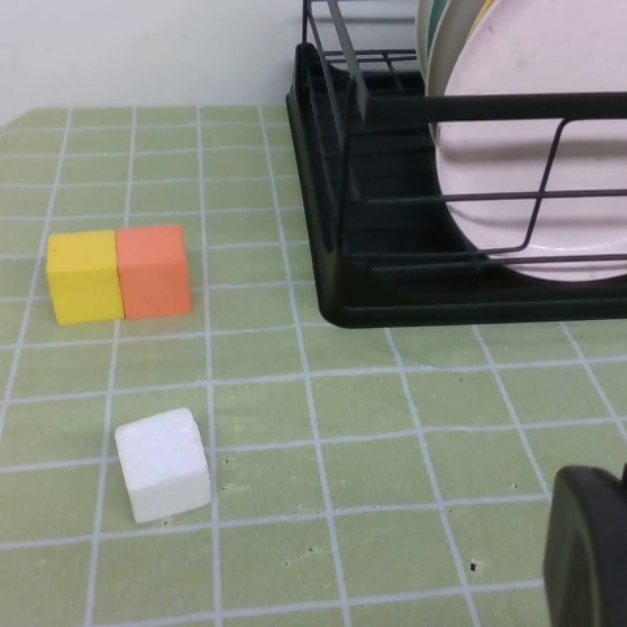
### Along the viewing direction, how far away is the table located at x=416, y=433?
388 mm

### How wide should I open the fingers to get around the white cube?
34 mm

